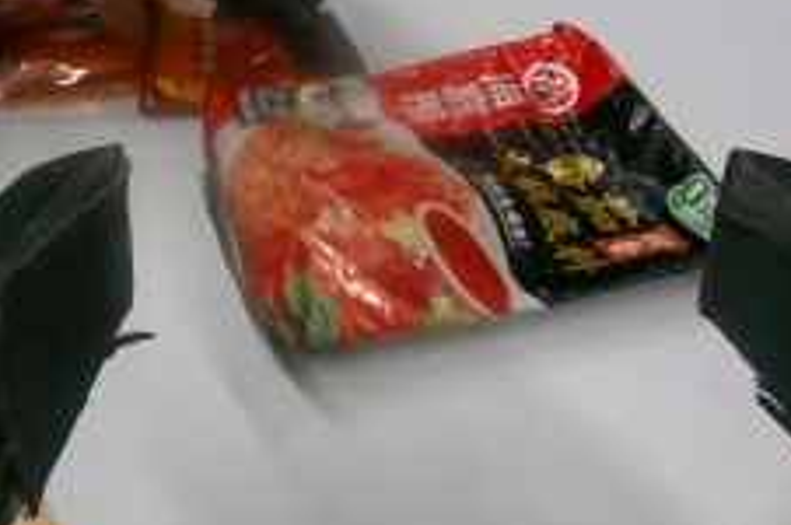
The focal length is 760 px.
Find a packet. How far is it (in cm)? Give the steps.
Pixel: (453, 190)
Edge pixels: (212, 194), (690, 150)
Size in the image = sqrt((690 - 212)**2 + (194 - 150)**2) = 480 px
Physical size ~ 19.6 cm
Depth = focal length * physical size / size in the image = 760 * 19.6 / 480 = 31.0 cm
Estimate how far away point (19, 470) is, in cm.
6.8
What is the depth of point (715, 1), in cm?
45.4
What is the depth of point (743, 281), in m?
0.09
